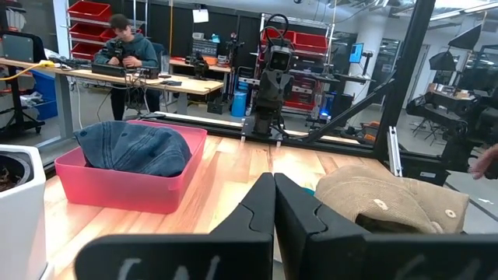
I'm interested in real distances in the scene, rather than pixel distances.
the spot at 146,215 to the spot at 128,178 dist - 2.5 inches
farther object (the spot at 10,100 | the spot at 146,215) - the spot at 10,100
measured depth of the spot at 128,178 - 14.7 inches
the spot at 126,200 depth (from camera) - 15.4 inches
the spot at 70,158 depth - 15.9 inches
